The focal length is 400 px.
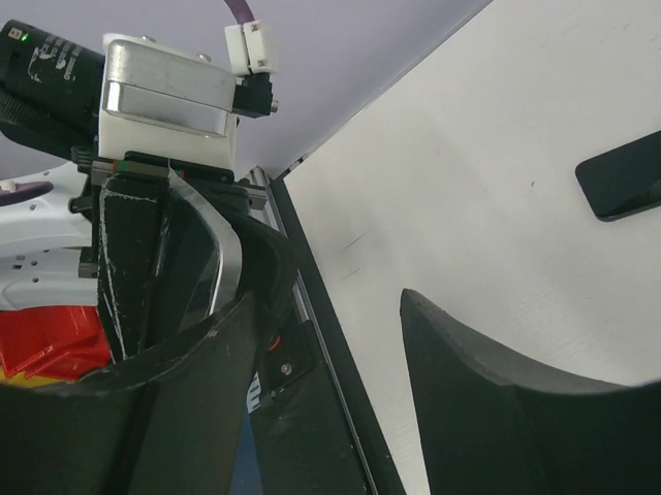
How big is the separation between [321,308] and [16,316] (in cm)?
54.5

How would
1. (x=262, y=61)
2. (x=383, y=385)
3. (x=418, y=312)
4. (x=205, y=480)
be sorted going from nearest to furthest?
(x=205, y=480) → (x=418, y=312) → (x=262, y=61) → (x=383, y=385)

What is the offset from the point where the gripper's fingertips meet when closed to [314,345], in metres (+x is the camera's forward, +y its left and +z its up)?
(0.347, 0.020, -0.097)

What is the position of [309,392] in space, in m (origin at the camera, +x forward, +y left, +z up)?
(0.477, 0.027, -0.165)

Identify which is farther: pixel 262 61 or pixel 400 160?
pixel 400 160

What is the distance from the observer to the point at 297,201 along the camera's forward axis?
0.639 meters

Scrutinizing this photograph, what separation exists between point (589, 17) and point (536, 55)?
0.215ft

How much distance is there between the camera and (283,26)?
0.597 metres

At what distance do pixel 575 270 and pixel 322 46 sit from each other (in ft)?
1.638

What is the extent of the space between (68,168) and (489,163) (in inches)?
16.42

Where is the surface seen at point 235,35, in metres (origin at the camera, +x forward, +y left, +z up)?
(0.147, 0.035, 0.080)

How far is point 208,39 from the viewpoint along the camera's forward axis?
57.6 centimetres

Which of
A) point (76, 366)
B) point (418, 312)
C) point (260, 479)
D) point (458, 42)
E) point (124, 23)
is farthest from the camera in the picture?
point (76, 366)

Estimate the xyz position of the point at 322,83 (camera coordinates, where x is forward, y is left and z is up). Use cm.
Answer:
(68.4, 1.5, 29.0)

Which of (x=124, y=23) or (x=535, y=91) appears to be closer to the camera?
(x=535, y=91)

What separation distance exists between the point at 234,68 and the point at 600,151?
0.393 meters

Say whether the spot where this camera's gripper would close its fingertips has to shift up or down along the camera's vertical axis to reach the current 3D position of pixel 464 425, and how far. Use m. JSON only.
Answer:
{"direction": "down", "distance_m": 0.017}

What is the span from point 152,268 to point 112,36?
3.85 inches

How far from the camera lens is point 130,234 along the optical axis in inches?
7.03

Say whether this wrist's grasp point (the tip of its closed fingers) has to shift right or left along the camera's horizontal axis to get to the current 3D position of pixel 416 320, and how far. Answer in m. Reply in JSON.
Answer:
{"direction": "right", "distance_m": 0.027}

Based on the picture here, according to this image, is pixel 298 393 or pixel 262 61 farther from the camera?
pixel 298 393

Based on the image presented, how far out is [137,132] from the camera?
0.172 meters

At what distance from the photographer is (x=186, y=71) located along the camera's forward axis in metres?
0.140

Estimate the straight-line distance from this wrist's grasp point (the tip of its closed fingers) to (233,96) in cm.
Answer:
8.5

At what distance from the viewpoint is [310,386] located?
479 millimetres

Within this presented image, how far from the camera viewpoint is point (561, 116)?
43.8 centimetres

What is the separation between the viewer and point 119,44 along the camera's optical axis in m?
0.130
